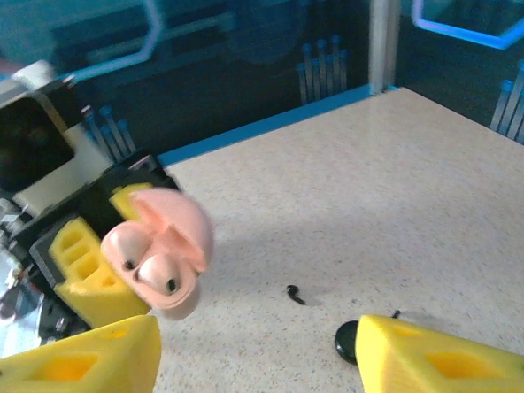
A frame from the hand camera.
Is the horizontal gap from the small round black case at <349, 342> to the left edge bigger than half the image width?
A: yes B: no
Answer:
A
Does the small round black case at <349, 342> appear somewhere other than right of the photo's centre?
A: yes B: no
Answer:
B
